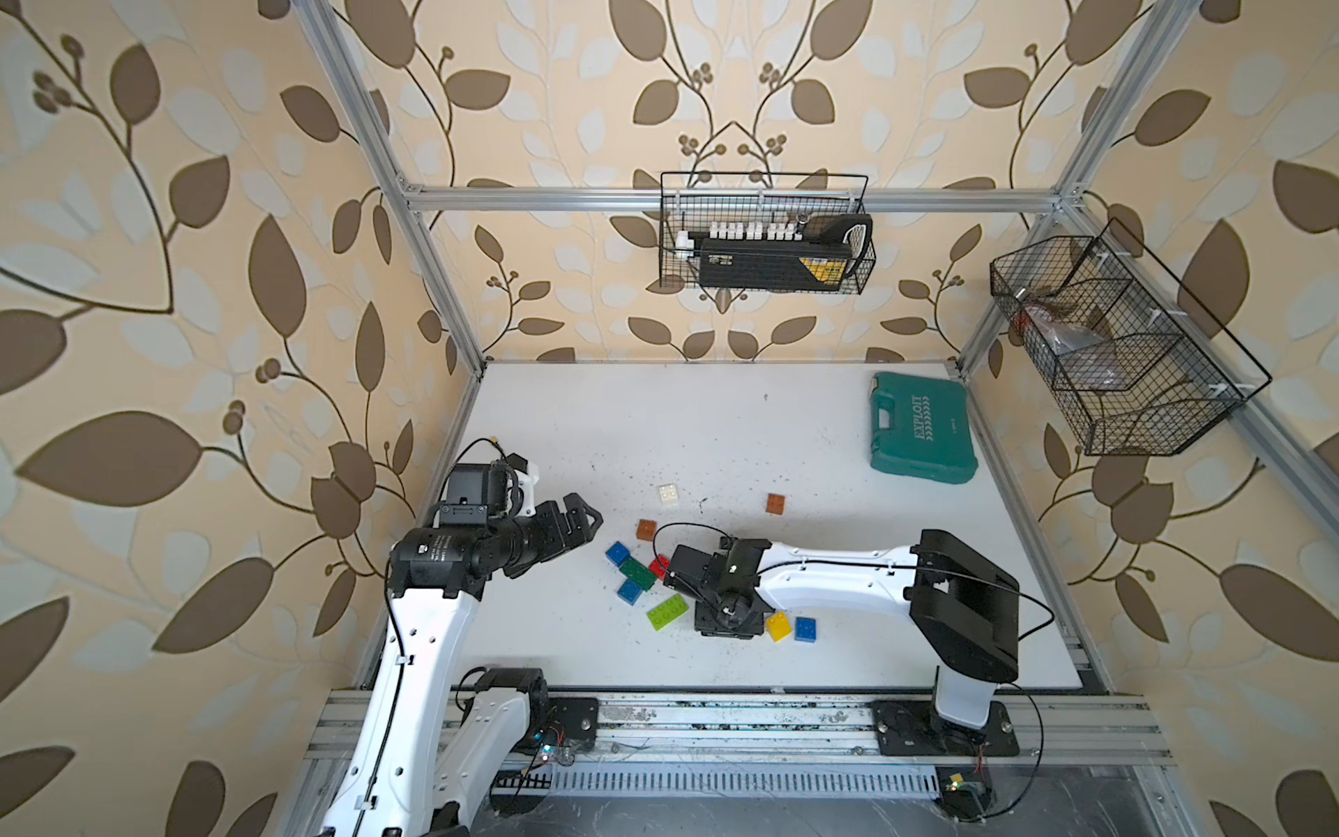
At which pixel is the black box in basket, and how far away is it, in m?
(829, 250), 0.836 m
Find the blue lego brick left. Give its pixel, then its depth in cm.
(629, 591), 87.2 cm
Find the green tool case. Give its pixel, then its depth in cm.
(922, 425), 104.3 cm
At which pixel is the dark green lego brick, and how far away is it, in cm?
(639, 573), 89.8 cm
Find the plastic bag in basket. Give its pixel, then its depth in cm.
(1084, 351), 70.3 cm
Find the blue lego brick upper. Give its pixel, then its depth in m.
(617, 552), 0.915 m
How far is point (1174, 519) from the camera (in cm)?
73.9
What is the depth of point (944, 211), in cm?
96.8
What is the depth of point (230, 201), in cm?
60.9
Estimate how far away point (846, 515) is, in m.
0.99
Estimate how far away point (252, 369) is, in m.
0.64
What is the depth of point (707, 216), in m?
0.94
